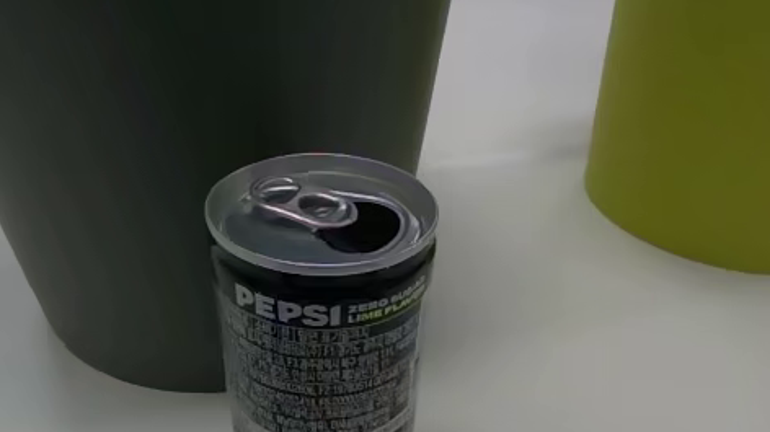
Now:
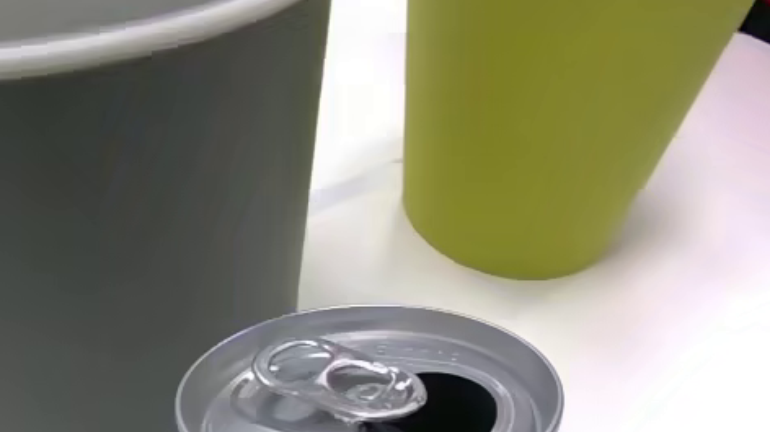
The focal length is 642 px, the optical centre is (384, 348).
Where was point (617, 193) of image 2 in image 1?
out of view
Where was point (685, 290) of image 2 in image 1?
out of view
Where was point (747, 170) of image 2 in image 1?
out of view
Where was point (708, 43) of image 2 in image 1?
out of view
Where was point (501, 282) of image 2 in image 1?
[687, 263]
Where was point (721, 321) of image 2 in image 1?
out of view
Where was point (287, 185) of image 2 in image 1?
out of view
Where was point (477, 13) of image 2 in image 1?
out of view
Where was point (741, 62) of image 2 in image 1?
out of view
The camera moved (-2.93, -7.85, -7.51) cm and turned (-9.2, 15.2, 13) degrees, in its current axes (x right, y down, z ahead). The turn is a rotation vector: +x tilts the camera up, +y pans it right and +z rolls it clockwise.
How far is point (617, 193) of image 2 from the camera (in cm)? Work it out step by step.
In image 1: out of view, so can't triangulate
Depth by eye: about 37.9 cm
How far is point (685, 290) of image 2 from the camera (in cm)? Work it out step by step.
In image 1: out of view, so can't triangulate
Depth by eye: about 42.6 cm
